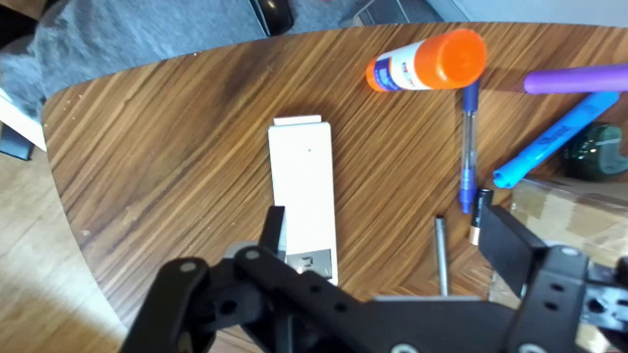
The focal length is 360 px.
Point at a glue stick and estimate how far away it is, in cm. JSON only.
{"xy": [439, 63], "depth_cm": 17.4}
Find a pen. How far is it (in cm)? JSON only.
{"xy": [472, 112], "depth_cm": 28.3}
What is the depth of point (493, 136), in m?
0.299
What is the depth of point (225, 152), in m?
0.260
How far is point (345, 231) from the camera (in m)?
0.291
